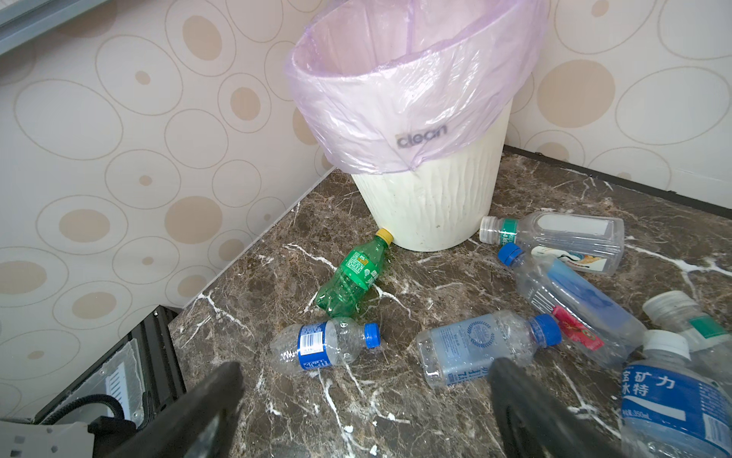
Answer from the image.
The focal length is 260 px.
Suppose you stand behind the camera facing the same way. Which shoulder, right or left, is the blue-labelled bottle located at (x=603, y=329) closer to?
right

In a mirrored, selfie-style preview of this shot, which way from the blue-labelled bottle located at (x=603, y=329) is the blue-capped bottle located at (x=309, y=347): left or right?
right

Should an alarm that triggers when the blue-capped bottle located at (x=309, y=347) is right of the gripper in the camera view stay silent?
yes

